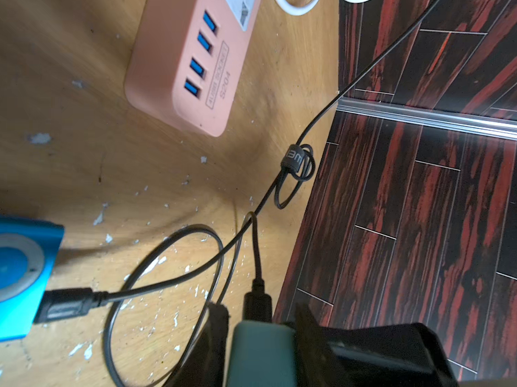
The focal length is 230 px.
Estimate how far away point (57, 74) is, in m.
0.088
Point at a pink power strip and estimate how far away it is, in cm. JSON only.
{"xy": [199, 11], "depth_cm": 10.4}
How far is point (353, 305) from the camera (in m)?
0.637
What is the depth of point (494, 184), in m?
0.612
